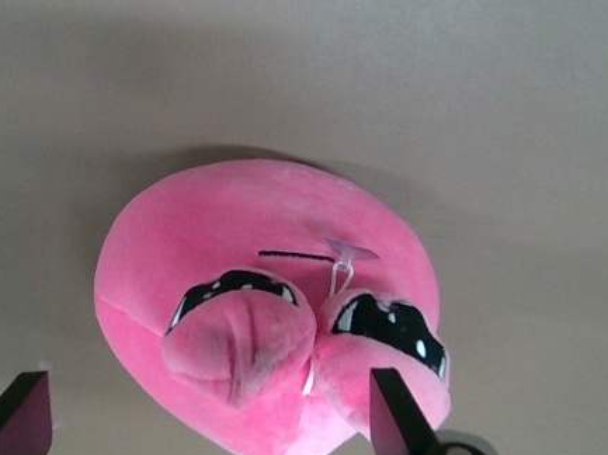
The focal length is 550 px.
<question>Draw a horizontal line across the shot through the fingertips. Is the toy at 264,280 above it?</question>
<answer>Yes.</answer>
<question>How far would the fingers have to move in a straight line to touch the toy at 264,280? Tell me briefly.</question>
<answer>Close to 0.050 m.</answer>
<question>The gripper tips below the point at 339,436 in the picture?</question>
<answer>No.</answer>
